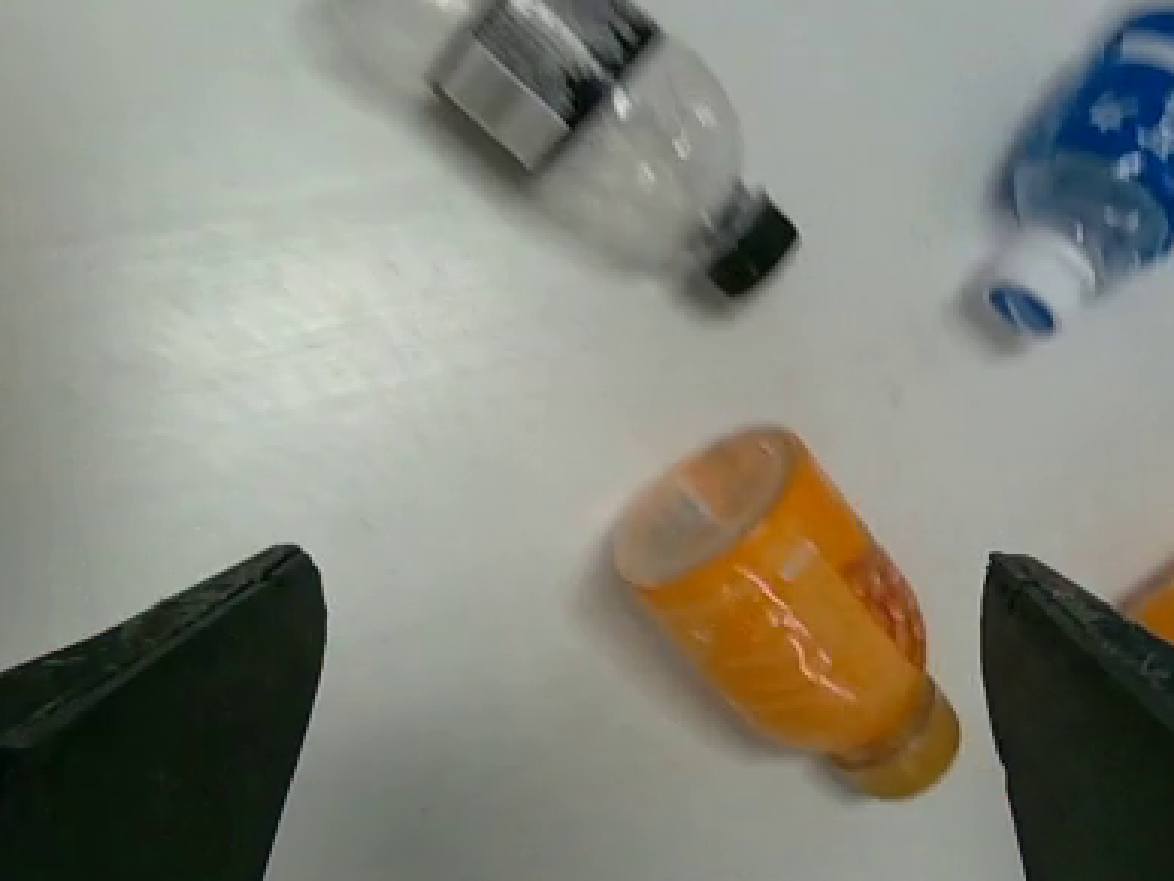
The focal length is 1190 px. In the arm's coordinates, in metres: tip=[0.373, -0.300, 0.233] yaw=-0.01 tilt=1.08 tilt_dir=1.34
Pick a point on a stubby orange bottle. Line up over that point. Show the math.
Stubby orange bottle: pixel (748, 555)
Spot straight below the gripper: (396, 600)
Gap right in the picture ≈ 0.079 m
Gap up in the picture ≈ 0.012 m
Picture right, in the arm's axes = (cos(yaw), sin(yaw)) = (cos(-0.01), sin(-0.01)) = (1.000, -0.010)
Picture up, in the arm's axes = (-sin(yaw), cos(yaw)) = (0.010, 1.000)
Move = gap right · picture right + gap up · picture up = 0.079 · (1.000, -0.010) + 0.012 · (0.010, 1.000) = (0.079, 0.011) m
Goal = tip + move = (0.373, -0.300) + (0.079, 0.011) = (0.452, -0.289) m
Distance to move = √(0.079² + 0.011²) = 0.080 m
Lined up already (within 0.02 m)? 0.080 ≥ 0.02, so no
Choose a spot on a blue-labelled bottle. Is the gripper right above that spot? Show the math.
Blue-labelled bottle: pixel (1111, 177)
Spot straight below the gripper: (396, 600)
Gap right in the picture ≈ 0.210 m
Gap up in the picture ≈ 0.135 m
Picture right, in the arm's axes = (cos(yaw), sin(yaw)) = (cos(-0.01), sin(-0.01)) = (1.000, -0.010)
Picture up, in the arm's axes = (-sin(yaw), cos(yaw)) = (0.010, 1.000)
Move = gap right · picture right + gap up · picture up = 0.210 · (1.000, -0.010) + 0.135 · (0.010, 1.000) = (0.211, 0.133) m
Goal = tip + move = (0.373, -0.300) + (0.211, 0.133) = (0.584, -0.167) m
Distance to move = √(0.211² + 0.133²) = 0.249 m
Lined up (within 0.02 m)? 0.249 ≥ 0.02, so no
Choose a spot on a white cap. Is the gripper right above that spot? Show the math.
White cap: pixel (1045, 280)
Spot straight below the gripper: (396, 600)
Gap right in the picture ≈ 0.192 m
Gap up in the picture ≈ 0.103 m
Picture right, in the arm's axes = (cos(yaw), sin(yaw)) = (cos(-0.01), sin(-0.01)) = (1.000, -0.010)
Picture up, in the arm's axes = (-sin(yaw), cos(yaw)) = (0.010, 1.000)
Move = gap right · picture right + gap up · picture up = 0.192 · (1.000, -0.010) + 0.103 · (0.010, 1.000) = (0.193, 0.101) m
Goal = tip + move = (0.373, -0.300) + (0.193, 0.101) = (0.566, -0.199) m
Distance to move = √(0.193² + 0.101²) = 0.218 m
Lined up (within 0.02 m)? 0.218 ≥ 0.02, so no
